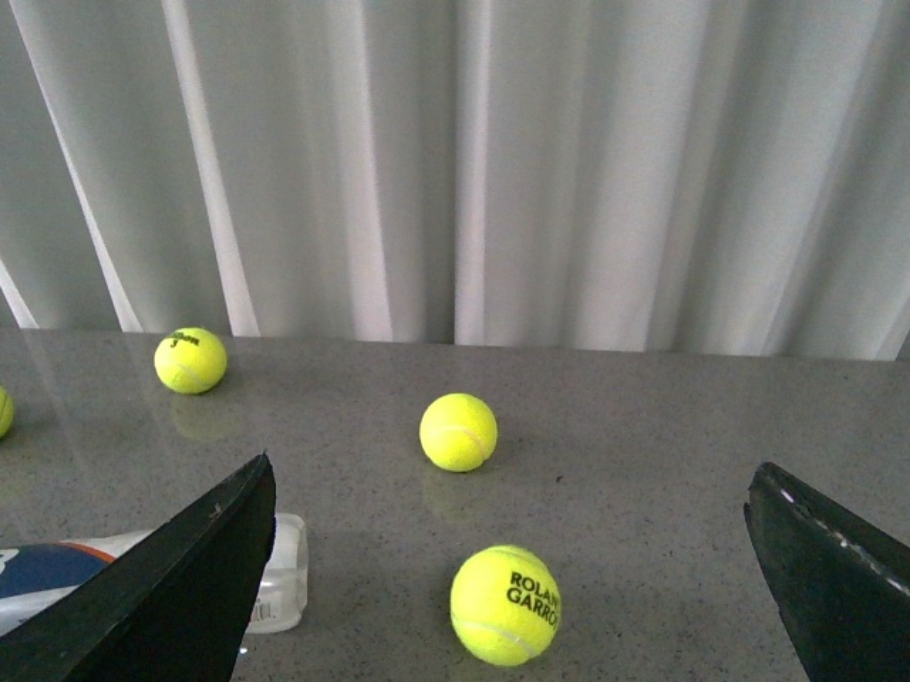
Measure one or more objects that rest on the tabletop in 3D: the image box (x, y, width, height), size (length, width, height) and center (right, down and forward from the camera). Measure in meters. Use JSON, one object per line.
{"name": "yellow tennis ball", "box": [451, 546, 111, 120], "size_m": [0.063, 0.048, 0.070], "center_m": [0.030, 0.169, 0.335]}

